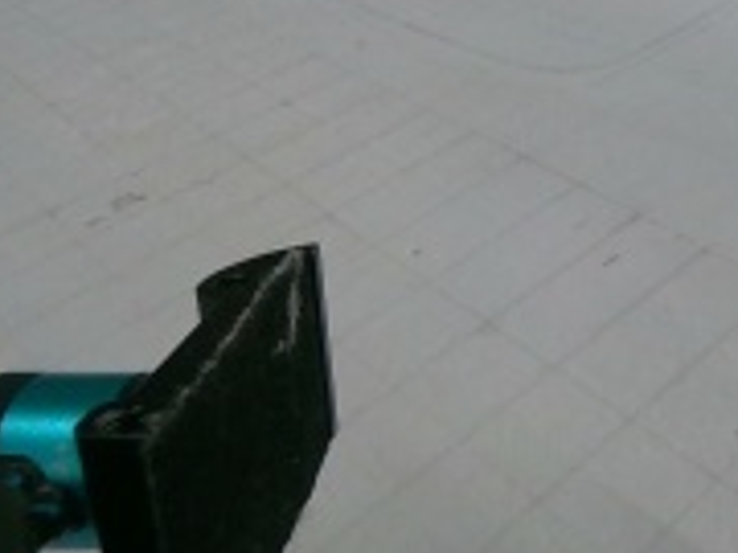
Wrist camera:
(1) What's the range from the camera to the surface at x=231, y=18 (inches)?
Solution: ~13.1 inches
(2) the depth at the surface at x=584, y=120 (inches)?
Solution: ~9.3 inches
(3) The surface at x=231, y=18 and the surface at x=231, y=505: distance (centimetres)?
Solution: ~27.9 centimetres
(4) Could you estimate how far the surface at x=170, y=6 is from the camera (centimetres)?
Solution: ~35.2 centimetres
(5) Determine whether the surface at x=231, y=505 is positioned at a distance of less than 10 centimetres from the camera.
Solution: yes
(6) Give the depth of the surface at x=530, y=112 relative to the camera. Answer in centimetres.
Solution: ~24.4 centimetres
